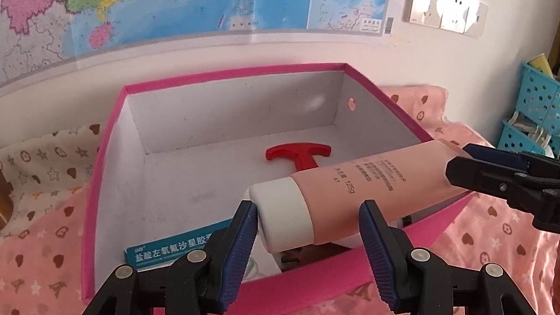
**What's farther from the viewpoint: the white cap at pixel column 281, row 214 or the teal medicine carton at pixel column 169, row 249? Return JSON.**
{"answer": "teal medicine carton"}

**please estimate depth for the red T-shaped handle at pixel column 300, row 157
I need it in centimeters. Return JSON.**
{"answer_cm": 30.7}

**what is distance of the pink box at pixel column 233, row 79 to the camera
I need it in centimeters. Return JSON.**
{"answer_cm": 29.3}

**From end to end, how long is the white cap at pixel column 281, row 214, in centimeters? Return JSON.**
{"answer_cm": 3.6}

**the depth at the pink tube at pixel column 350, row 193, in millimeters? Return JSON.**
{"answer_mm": 129}

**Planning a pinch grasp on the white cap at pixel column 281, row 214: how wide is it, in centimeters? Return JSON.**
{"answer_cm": 2.4}

